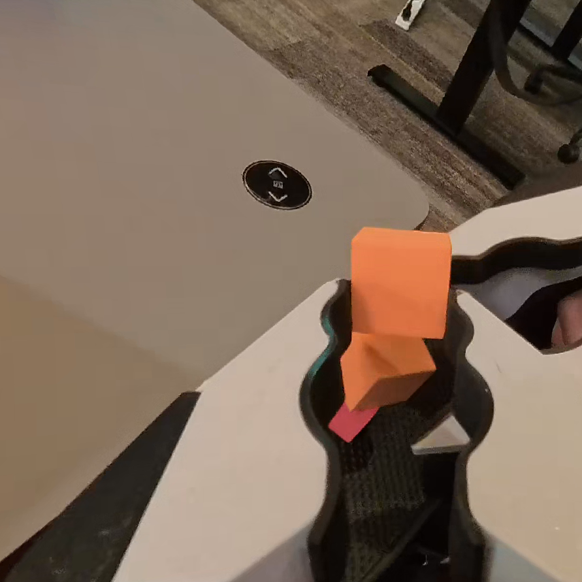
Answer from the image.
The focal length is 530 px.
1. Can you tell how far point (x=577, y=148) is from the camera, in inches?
Approximately 64.5 in
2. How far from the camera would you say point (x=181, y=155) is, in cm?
Approximately 28.2 cm
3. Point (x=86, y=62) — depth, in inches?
Approximately 12.1 in
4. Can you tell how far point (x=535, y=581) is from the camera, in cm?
Approximately 5.7 cm
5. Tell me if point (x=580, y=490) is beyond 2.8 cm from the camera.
Yes
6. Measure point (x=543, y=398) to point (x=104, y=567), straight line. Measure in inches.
Approximately 2.8 in
